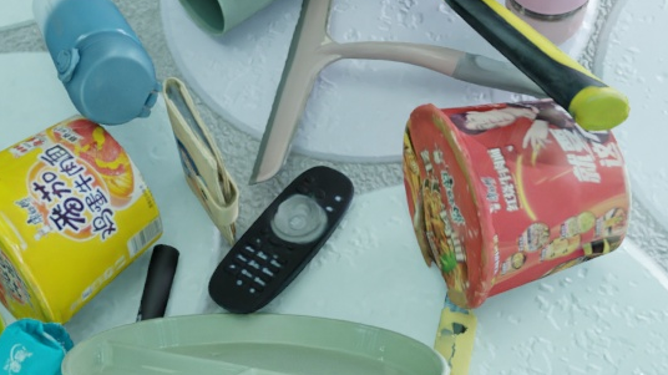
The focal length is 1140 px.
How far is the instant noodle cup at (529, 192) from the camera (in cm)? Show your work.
Opposite edges: (406, 201), (628, 201)
True size ≈ 14.7 cm
Size in pixels = 628 − 406 = 222 px
Distance from the camera = focal length × true size / size in pixels = 1140 × 14.7 / 222 = 75.5 cm
